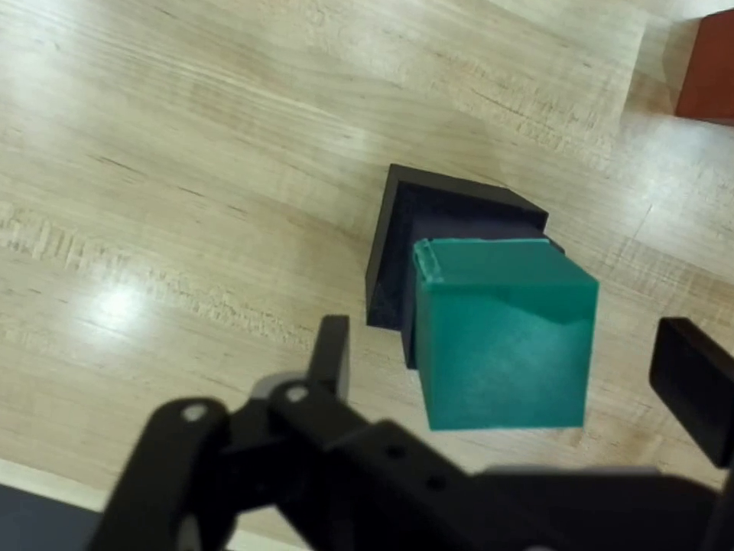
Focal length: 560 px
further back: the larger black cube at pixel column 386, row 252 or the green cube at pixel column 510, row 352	The larger black cube.
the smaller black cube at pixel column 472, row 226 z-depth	0.234 meters.
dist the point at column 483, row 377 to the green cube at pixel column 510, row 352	0.010 meters.
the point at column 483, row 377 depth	0.154 meters.
